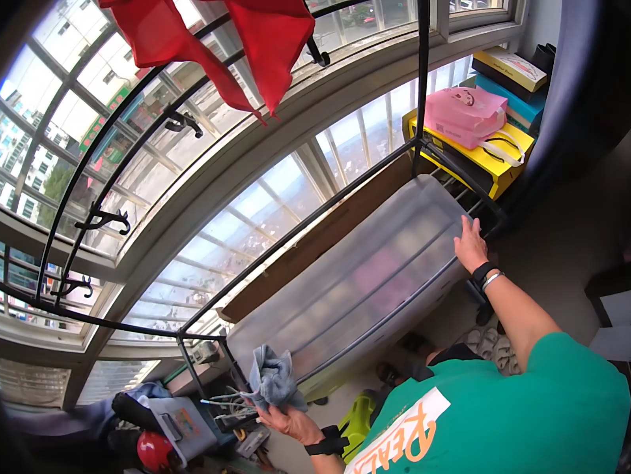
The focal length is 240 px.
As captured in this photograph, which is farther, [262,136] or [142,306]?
[142,306]

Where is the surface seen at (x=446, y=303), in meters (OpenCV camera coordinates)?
(0.555, 0.281, 0.899)

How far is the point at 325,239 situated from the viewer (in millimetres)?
694

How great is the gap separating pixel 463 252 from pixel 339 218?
0.36m

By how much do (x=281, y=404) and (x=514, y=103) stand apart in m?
0.99

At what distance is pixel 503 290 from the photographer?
331mm

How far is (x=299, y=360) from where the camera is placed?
2.038 feet

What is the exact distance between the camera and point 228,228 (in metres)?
1.86

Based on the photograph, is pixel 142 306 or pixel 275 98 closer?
pixel 275 98

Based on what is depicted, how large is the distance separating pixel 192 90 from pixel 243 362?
25.47 inches

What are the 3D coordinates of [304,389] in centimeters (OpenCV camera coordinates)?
(-4.0, 42.2, 58.4)

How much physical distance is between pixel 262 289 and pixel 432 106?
73.0cm

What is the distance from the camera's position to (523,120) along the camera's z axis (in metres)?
0.48

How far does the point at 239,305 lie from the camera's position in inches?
27.81

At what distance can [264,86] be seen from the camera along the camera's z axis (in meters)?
0.21

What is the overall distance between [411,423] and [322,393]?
63.5 cm

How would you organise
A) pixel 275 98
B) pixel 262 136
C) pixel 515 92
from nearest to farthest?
1. pixel 275 98
2. pixel 262 136
3. pixel 515 92

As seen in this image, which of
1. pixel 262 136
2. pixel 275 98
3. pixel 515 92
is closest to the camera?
pixel 275 98

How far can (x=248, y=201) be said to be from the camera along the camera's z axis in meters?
1.68

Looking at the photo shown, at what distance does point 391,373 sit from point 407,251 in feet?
2.40

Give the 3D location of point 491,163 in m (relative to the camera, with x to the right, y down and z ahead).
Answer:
(0.460, -0.203, 0.500)

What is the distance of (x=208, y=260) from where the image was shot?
1612 millimetres
